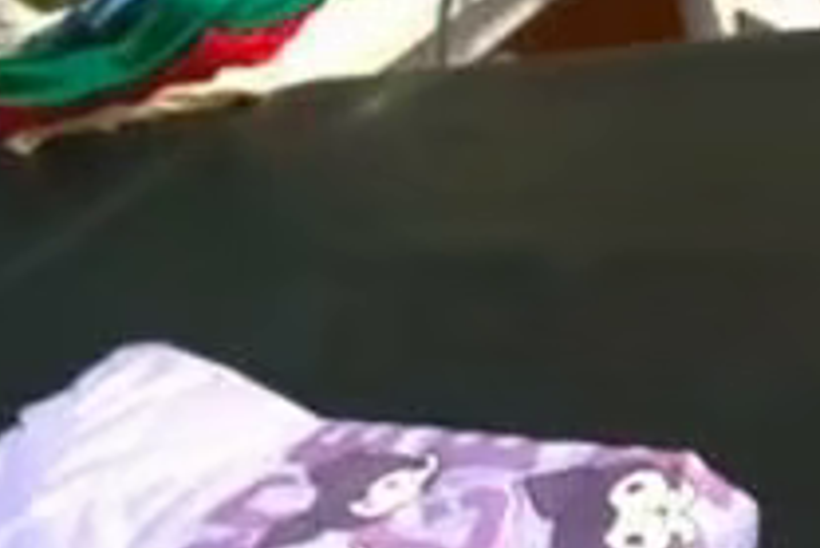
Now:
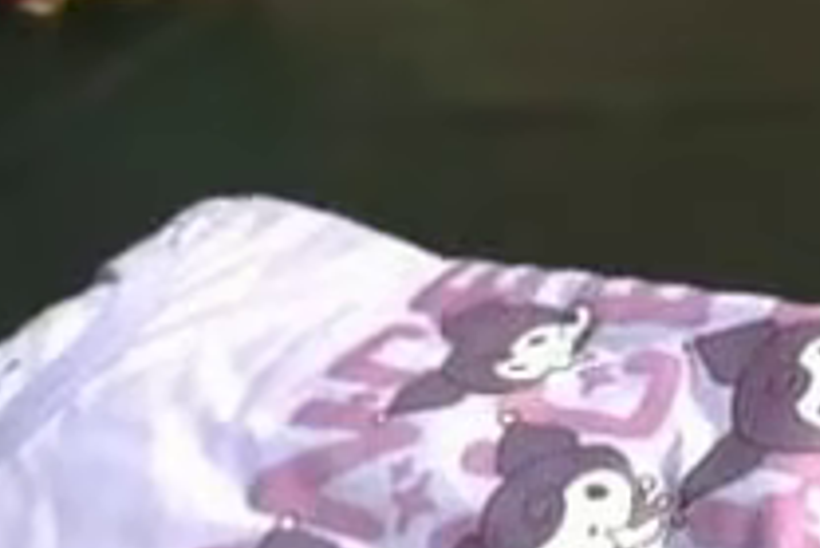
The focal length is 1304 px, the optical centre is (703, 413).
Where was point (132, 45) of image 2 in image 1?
[106, 187]
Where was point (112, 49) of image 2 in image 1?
[87, 191]
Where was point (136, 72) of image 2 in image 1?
[109, 216]
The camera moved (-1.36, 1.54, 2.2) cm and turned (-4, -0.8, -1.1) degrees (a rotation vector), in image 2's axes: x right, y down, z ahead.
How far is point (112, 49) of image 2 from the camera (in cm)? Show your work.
Match in image 1: (87, 191)
Lens distortion: small
With the camera's turn undone = (87, 191) rotated by (4, 0.8, 1.1) degrees = (106, 86)
Parallax in y = 86 − 49 = 37 px
Pixels from centre = 86 − 413 = -327 px
Depth = (focal length × move down − pixels from centre × move ahead) ÷ parallax = (1304 × 1.54 − (-327) × 2.2) ÷ 37 = (2008.16 − (-719.4)) ÷ 37 = 2727.56 ÷ 37 = 73.7 cm
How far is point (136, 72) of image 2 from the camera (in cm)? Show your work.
Match in image 1: (109, 216)
Lens distortion: small
With the camera's turn undone = (109, 216) rotated by (4, 0.8, 1.1) degrees = (128, 112)
Parallax in y = 112 − 72 = 40 px
Pixels from centre = 112 − 413 = -301 px
Depth = (focal length × move down − pixels from centre × move ahead) ÷ parallax = (1304 × 1.54 − (-301) × 2.2) ÷ 40 = (2008.16 − (-662.2)) ÷ 40 = 2670.36 ÷ 40 = 66.8 cm
